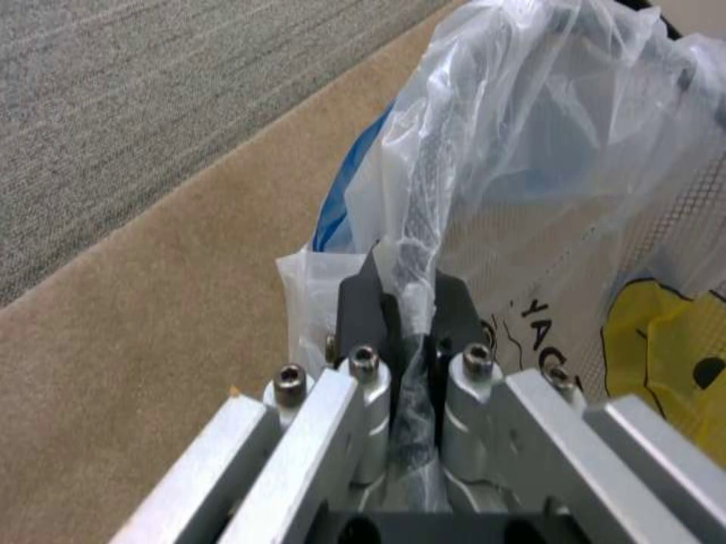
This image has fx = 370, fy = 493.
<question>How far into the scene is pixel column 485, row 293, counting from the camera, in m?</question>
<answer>0.228 metres</answer>
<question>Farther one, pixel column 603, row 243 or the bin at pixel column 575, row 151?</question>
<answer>pixel column 603, row 243</answer>
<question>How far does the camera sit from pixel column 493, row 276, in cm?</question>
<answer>22.3 centimetres</answer>
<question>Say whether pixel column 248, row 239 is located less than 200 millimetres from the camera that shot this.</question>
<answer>nope</answer>
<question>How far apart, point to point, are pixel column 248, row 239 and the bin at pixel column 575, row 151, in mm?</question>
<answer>390 millimetres</answer>
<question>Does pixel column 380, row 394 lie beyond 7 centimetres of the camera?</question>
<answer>yep</answer>
